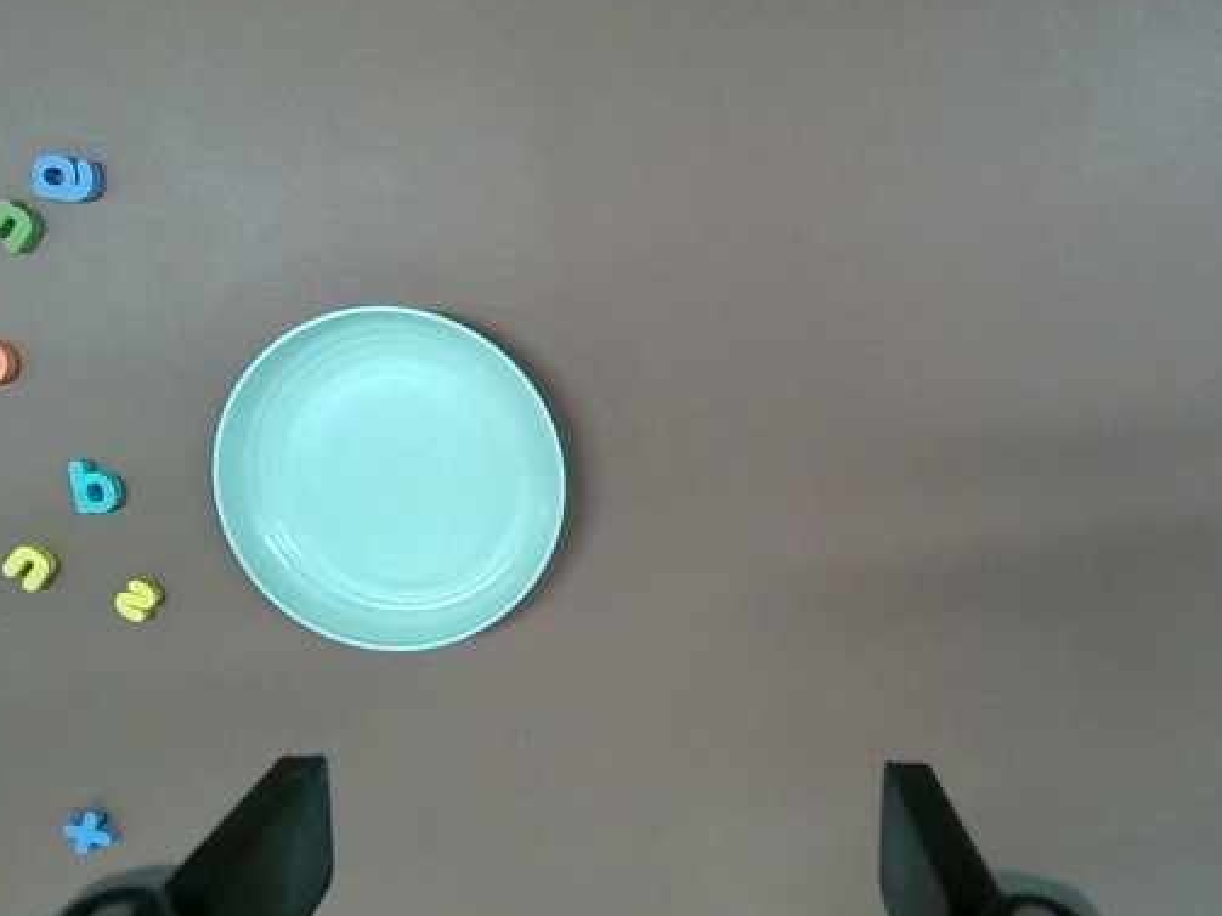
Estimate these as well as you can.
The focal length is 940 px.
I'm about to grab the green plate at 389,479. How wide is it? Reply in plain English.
The span of the green plate at 389,479 from edge to edge is 20 centimeters.
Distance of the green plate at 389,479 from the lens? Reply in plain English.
The estimated depth of the green plate at 389,479 from the camera is 55 centimeters.
